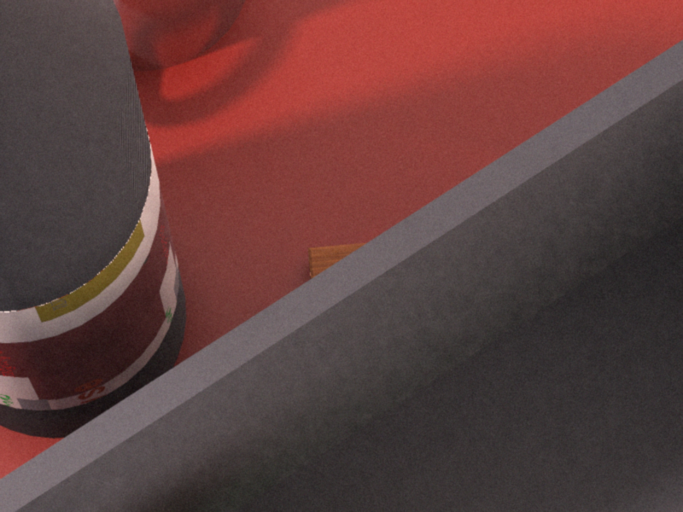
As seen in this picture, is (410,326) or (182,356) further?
(182,356)

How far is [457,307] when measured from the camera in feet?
2.607

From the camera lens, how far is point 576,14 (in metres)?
0.911

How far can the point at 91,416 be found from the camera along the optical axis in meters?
0.844

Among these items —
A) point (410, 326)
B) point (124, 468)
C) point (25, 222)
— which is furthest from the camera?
point (410, 326)

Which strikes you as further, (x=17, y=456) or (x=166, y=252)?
(x=17, y=456)

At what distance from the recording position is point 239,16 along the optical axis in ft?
2.990

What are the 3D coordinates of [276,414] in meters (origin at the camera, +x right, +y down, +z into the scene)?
(-0.020, 0.049, 0.770)

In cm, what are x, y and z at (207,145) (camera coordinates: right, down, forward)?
(-4.8, -3.9, 89.7)

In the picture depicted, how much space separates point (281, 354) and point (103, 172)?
84 millimetres

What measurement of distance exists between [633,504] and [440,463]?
0.219ft

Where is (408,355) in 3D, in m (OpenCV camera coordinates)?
(0.022, 0.032, 0.811)

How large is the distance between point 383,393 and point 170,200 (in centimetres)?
11.3

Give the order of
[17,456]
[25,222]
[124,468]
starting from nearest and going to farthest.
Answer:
[25,222] → [124,468] → [17,456]

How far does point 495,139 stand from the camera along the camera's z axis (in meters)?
0.897

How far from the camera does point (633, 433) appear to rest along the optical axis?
86.1 centimetres

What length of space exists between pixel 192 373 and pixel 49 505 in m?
0.055

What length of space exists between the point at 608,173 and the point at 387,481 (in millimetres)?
153

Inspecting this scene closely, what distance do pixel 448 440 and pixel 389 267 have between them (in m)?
0.169

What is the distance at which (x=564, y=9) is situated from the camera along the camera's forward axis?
0.911 m

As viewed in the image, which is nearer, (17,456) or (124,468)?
(124,468)

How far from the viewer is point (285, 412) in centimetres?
77.6

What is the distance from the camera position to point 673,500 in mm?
854
